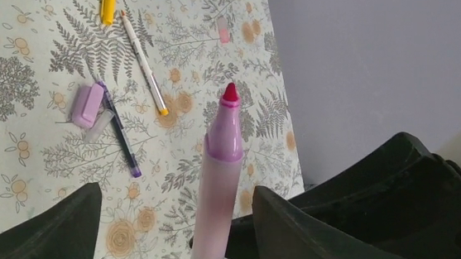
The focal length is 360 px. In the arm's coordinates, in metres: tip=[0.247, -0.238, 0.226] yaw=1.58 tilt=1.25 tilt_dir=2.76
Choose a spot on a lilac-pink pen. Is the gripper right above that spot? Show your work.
Lilac-pink pen: at (222, 160)
Spot straight below the gripper: (178, 191)
Error right in the picture ~ -0.007 m (measured in the arm's xy plane; from this camera angle, the point appears right of the landing spot)
Error up in the picture ~ 0.010 m
Picture right, in the arm's axes = (cos(yaw), sin(yaw)) = (cos(1.58), sin(1.58)) = (-0.009, 1.000)
Picture up, in the arm's axes = (-sin(yaw), cos(yaw)) = (-1.000, -0.009)
Move = error right * picture right + error up * picture up = -0.007 * (-0.009, 1.000) + 0.010 * (-1.000, -0.009) = (-0.010, -0.007) m
Goal = tip + move = (0.247, -0.238) + (-0.010, -0.007) = (0.237, -0.245) m
Distance to move = sqrt((-0.010)**2 + (-0.007)**2) = 0.012 m
Lined up (within 0.02 m)? 0.012 < 0.02, so yes
